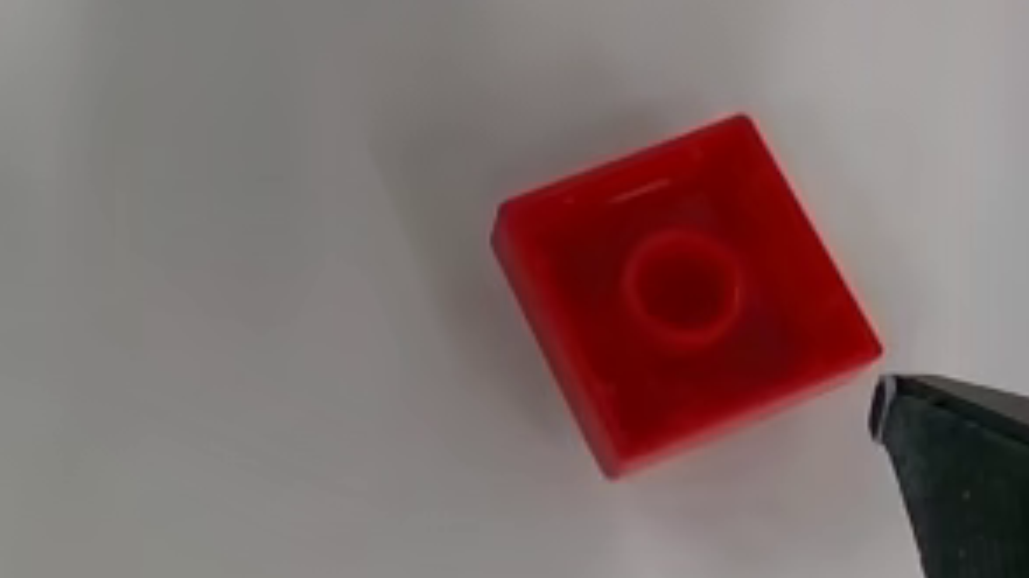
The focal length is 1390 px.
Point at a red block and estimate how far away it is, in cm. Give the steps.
Position in the image: (684, 296)
Edges: (548, 353), (811, 221)
Apparent size = √((811 - 548)² + (353 - 221)²) = 294 px
True size ≈ 3.4 cm
Distance = focal length · true size / apparent size = 1390 · 3.4 / 294 = 16.1 cm
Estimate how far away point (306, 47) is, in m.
0.184
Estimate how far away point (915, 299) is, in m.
0.167
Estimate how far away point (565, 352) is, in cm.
15.5
